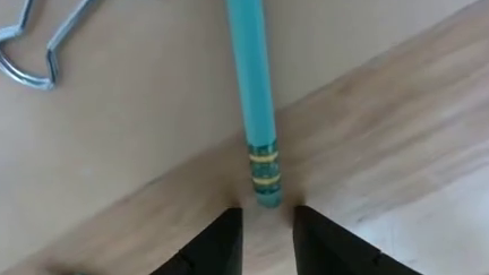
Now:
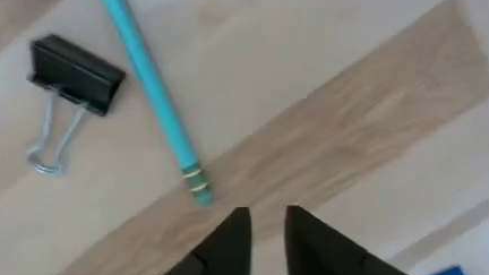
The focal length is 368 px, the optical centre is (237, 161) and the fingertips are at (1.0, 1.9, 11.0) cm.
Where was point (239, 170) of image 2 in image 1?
[344, 116]
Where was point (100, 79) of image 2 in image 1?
out of view
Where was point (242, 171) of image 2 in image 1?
[349, 119]
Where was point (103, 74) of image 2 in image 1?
out of view
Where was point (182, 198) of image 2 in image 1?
[236, 157]
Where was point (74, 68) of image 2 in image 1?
out of view
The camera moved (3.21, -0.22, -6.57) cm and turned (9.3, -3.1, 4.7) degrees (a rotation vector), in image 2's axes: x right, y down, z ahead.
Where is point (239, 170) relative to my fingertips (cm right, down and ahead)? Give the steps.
In image 1: (344, 116)
Lens distortion: small
With the camera's turn undone = (344, 116) rotated by (-9.3, 3.1, -4.7) degrees = (363, 166)
Shift in x = 363 - 239 = 124 px
Pixels from centre = 363 - 237 = 126 px
Depth = (focal length × move right - pixels from centre × move ahead) / shift = (368 × 3.21 - 126 × (-6.57)) / 124 = (1181.28 - (-827.82)) / 124 = 2009.1 / 124 = 16.2 cm
Right of the camera = (x - centre x) × depth / focal length = (239 - 237) × 16.2 / 368 = 0.1 cm
Down from the camera = (y - centre y) × depth / focal length = (170 - 161) × 16.2 / 368 = 0.4 cm
From the fingertips = (right, down, depth) - fingertips = (0.1, 0.4, 16.2) - (1.0, 1.9, 11.0) = (-0.9, -1.5, 5.2) cm
Between the fingers? no
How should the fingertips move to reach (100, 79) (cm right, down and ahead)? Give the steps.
In image 1: out of view, so can't triangulate
Estimated depth ≈ 14.1 cm
Right of the camera = (x - centre x) × depth / focal length = (100 - 237) × 14.1 / 368 = -5.2 cm
Down from the camera = (y - centre y) × depth / focal length = (79 - 161) × 14.1 / 368 = -3.1 cm
From the fingertips = (right, down, depth) - fingertips = (-5.2, -3.1, 14.1) - (1.0, 1.9, 11.0) = (-6.2, -5.0, 3.1) cm
Between the fingers? no
